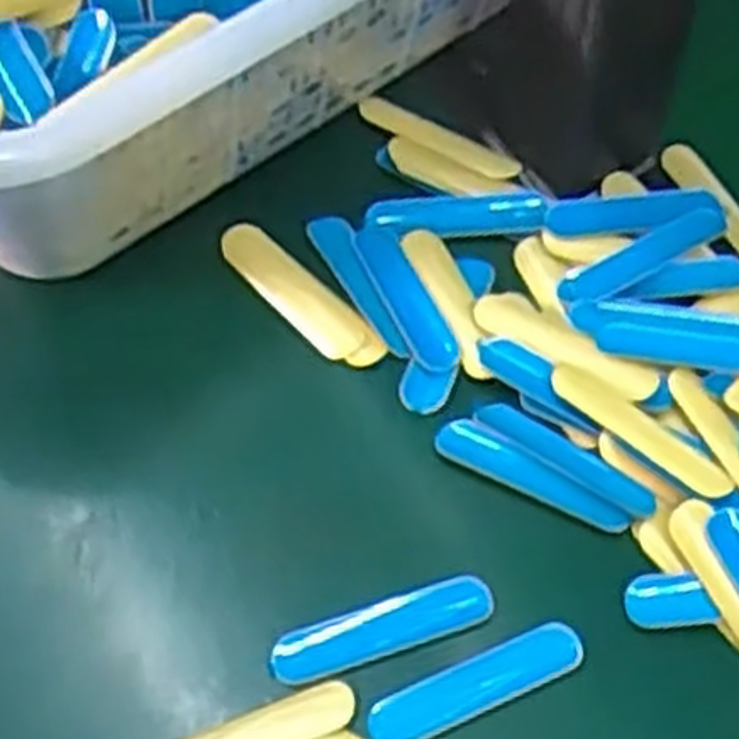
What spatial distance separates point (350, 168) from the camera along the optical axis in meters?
0.431

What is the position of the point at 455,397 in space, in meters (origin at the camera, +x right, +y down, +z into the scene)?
(0.027, 0.009, 0.374)

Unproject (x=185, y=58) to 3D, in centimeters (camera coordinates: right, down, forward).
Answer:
(-4.8, -8.2, 34.4)

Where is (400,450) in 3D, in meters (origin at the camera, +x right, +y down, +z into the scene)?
(0.010, 0.025, 0.367)

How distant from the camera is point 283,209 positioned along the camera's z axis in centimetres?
42.0

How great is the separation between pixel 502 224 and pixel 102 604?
0.179m

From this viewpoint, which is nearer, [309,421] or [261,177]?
[309,421]

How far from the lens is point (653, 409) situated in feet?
1.204

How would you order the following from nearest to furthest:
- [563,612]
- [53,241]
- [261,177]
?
[563,612] → [53,241] → [261,177]

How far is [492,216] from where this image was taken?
0.413 meters

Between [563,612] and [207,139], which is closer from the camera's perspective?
[563,612]

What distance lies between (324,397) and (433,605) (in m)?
0.082

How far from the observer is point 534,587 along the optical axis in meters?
0.337

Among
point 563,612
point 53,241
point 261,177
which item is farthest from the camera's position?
point 261,177

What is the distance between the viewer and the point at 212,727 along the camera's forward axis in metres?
0.317

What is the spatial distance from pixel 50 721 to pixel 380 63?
242 mm

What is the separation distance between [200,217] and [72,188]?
76 millimetres

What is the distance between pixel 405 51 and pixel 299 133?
4.9cm

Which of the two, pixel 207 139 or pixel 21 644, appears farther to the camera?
pixel 207 139

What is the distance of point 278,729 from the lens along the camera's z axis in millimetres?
315

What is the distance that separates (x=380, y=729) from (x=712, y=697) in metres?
0.092

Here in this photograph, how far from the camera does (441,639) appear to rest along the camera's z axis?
32.8 cm

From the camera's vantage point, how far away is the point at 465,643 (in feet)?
1.075
